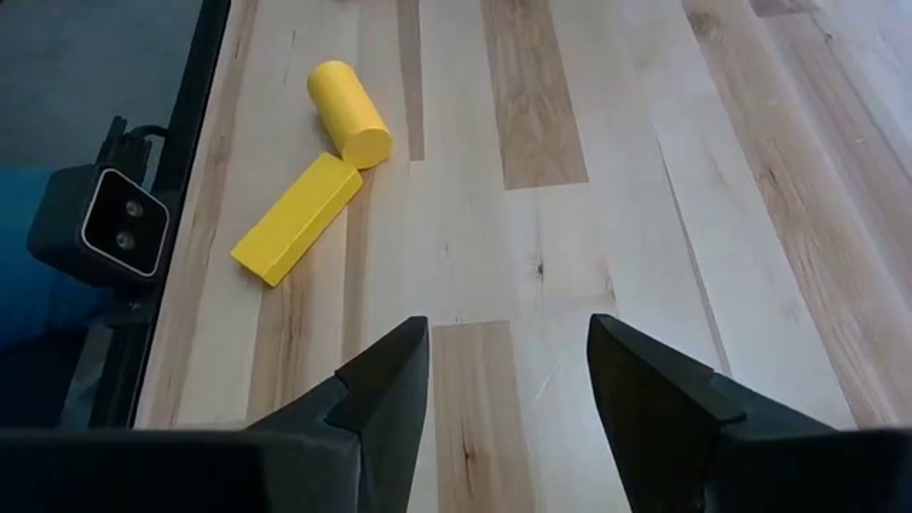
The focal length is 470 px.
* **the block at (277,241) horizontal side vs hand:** left
